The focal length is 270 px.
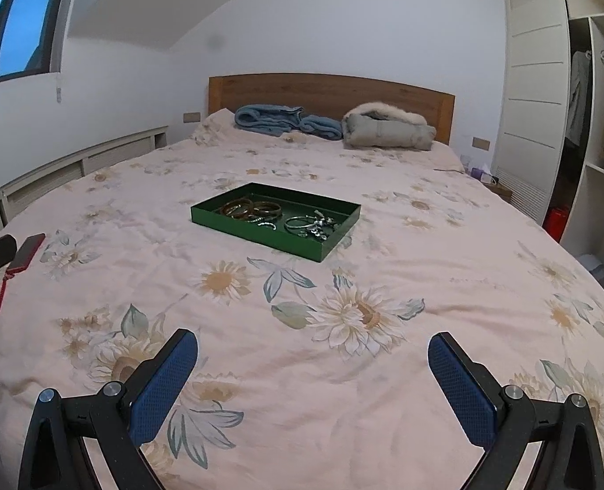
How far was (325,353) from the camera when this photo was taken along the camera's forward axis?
27.2cm

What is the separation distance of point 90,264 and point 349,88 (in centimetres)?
189.0

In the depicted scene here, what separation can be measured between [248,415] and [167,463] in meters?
0.092

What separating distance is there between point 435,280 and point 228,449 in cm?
36.6

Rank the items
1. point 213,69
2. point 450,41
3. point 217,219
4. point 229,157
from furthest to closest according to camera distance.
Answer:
point 213,69
point 450,41
point 229,157
point 217,219

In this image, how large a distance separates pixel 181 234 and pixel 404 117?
1474 millimetres

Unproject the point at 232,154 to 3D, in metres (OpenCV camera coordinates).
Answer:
(-0.331, -0.430, 1.217)

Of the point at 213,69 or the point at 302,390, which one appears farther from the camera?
the point at 213,69

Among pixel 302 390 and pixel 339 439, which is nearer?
pixel 339 439

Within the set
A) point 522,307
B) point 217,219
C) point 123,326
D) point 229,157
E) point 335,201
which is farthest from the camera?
point 229,157

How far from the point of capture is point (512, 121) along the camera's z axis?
1466 millimetres

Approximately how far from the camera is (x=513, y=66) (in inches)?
50.98

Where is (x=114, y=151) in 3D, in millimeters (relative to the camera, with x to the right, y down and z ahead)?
(-1329, -665, 1512)

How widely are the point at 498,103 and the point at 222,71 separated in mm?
2232

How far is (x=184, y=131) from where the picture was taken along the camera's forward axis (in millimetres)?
2074

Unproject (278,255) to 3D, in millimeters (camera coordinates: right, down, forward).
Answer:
(-38, 17, 447)

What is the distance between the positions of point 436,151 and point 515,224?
94.0 cm

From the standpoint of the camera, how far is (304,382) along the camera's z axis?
9.55 inches

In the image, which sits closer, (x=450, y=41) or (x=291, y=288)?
(x=291, y=288)

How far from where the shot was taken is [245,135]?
154.3cm

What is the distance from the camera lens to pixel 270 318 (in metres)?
0.320

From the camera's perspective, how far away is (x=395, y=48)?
1532 millimetres

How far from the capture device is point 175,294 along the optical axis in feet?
1.129
